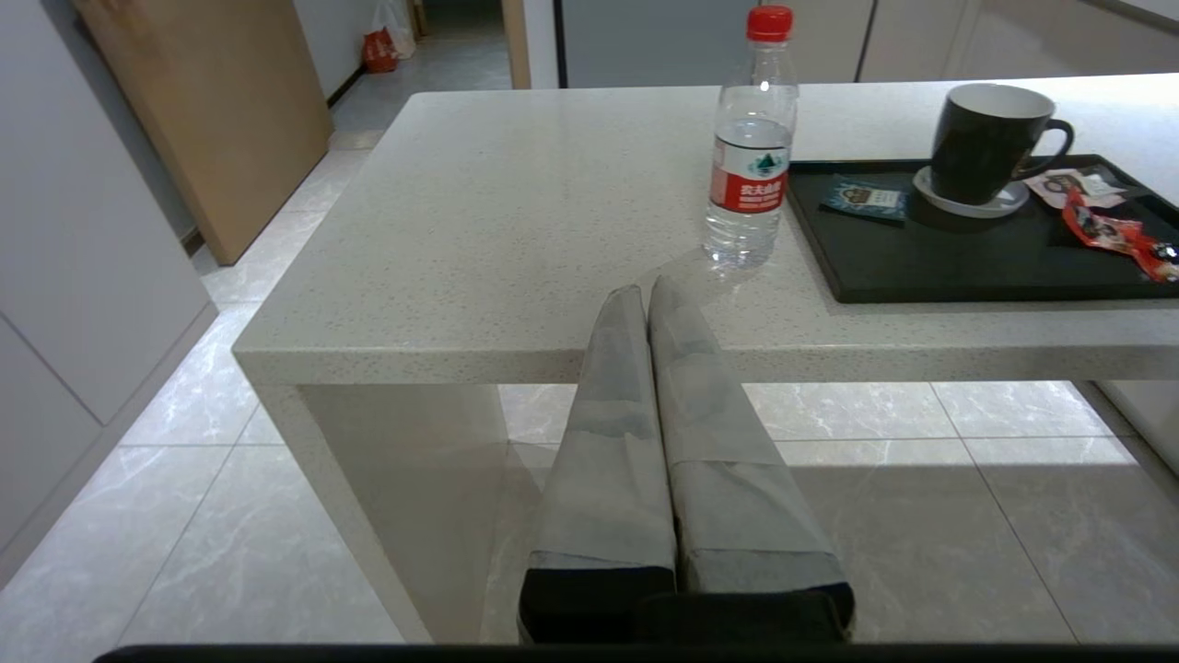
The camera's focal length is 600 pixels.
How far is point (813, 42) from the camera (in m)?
2.00
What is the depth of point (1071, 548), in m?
1.25
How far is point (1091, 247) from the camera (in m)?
0.56
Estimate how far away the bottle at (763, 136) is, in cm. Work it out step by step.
Real span ≈ 6.0 cm
Opposite edges: (715, 130), (792, 141)
Span in pixels = √((792 − 715)² + (141 − 130)²) = 78 px
Distance from the camera = focal length × real span / span in pixels = 600 × 6.0 / 78 = 46.2 cm
